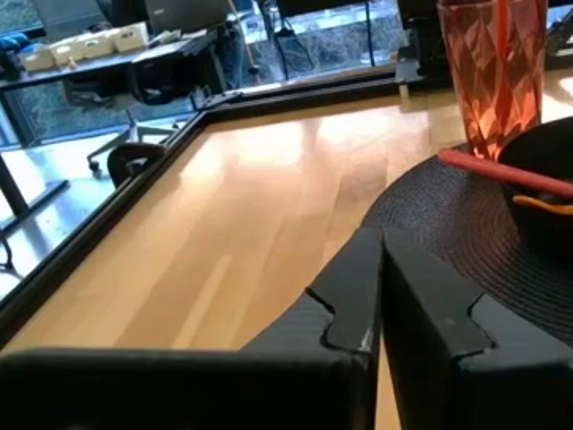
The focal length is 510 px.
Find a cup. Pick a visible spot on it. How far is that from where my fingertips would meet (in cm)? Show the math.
Where the fingertips would meet: at (379, 252), depth ≈ 11.0 cm
Cup: at (501, 84), depth ≈ 43.3 cm
Ahead = object depth − fingertip depth = 43.3 − 11.0 = 32.3 cm
Right of the fingertips ≈ 13.4 cm
Down from the fingertips ≈ -8.6 cm
Total distance = √(ahead² + right² + down²) = √(32.3² + 13.4² + (-8.6)²) = 36.0 cm
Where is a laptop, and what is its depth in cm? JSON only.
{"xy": [185, 0], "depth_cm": 229.9}
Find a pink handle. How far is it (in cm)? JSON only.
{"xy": [458, 158], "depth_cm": 34.5}
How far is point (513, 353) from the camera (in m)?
0.06
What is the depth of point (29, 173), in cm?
343.4
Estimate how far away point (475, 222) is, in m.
0.41
